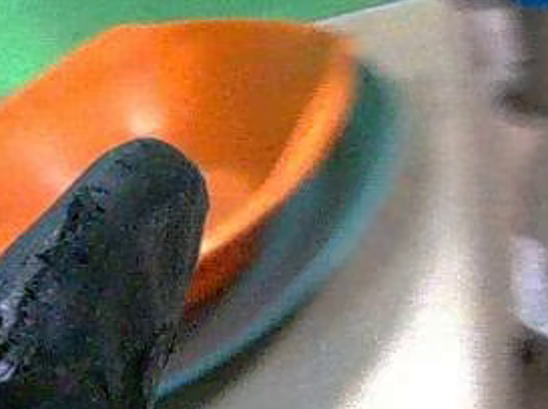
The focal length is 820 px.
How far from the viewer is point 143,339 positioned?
0.281 ft

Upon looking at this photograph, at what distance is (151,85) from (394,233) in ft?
0.46

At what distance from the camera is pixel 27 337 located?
0.07m

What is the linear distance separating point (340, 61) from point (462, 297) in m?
0.09

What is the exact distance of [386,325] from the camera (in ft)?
0.86

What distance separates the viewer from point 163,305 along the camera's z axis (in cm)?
9.1

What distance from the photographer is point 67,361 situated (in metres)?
0.07

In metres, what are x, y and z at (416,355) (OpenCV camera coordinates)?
(0.043, 0.045, 0.249)

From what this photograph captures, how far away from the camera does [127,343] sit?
8.2 centimetres

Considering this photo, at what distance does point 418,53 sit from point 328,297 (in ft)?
0.56

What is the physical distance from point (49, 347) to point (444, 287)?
0.21 m

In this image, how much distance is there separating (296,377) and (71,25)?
0.31 meters

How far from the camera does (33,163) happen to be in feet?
1.20

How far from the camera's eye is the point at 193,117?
14.35 inches

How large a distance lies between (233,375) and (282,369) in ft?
0.05

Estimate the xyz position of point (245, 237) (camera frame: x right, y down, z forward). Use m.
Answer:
(-0.008, 0.010, 0.260)

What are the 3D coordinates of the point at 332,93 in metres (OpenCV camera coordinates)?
(0.020, -0.037, 0.275)

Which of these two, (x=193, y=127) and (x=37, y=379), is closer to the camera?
(x=37, y=379)

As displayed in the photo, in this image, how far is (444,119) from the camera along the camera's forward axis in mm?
345
